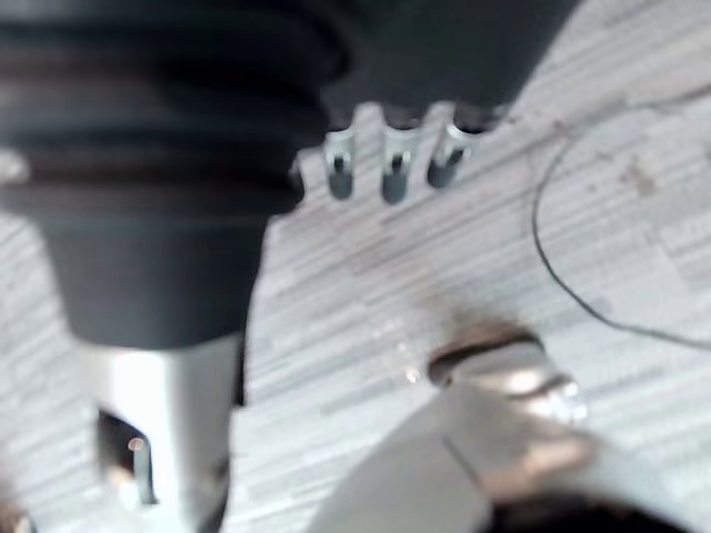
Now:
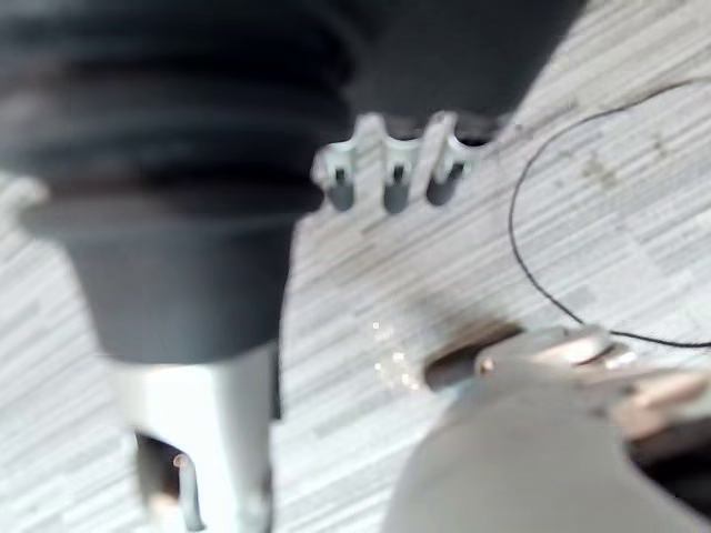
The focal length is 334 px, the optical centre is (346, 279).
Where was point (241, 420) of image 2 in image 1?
on the gripper
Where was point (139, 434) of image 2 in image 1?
on the gripper
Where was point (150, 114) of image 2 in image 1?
on the gripper
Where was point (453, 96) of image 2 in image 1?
on the gripper
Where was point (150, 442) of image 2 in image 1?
on the gripper
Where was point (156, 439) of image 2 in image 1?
on the gripper
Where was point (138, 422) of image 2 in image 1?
on the gripper
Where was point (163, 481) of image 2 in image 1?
on the gripper
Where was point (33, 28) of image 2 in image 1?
on the gripper
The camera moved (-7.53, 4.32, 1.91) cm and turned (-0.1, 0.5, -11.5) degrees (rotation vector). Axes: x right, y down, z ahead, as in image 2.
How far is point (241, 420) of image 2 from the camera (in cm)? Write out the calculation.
In image 1: it moves with the camera, so can't triangulate
Depth ≈ 7.3 cm
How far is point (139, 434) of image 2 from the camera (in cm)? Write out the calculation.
In image 1: it moves with the camera, so can't triangulate
Depth ≈ 7.5 cm
